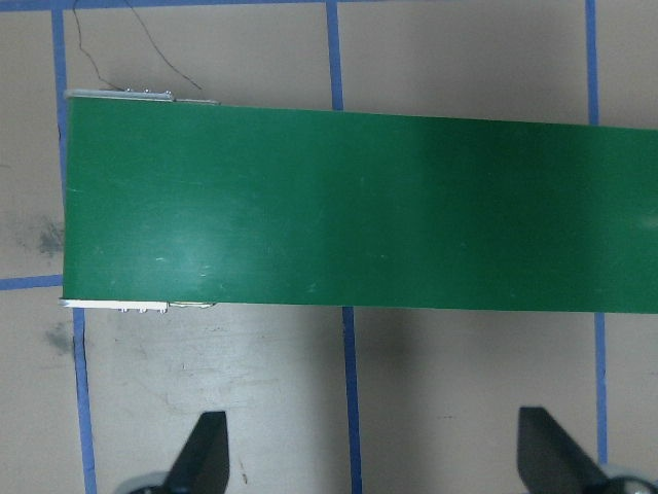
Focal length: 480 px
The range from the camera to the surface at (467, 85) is forty-four centimetres.
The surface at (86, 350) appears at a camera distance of forty-three centimetres.
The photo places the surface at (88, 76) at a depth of forty-two centimetres.
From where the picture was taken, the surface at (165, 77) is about forty-two centimetres away.
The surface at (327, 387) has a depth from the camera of forty-four centimetres.
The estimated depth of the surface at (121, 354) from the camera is forty-three centimetres.
